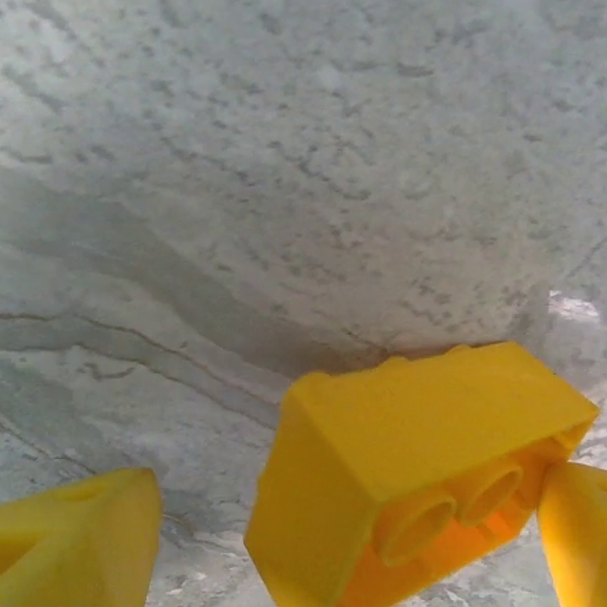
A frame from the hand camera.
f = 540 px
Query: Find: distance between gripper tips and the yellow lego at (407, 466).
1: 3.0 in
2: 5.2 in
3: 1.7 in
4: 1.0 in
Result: 4: 1.0 in
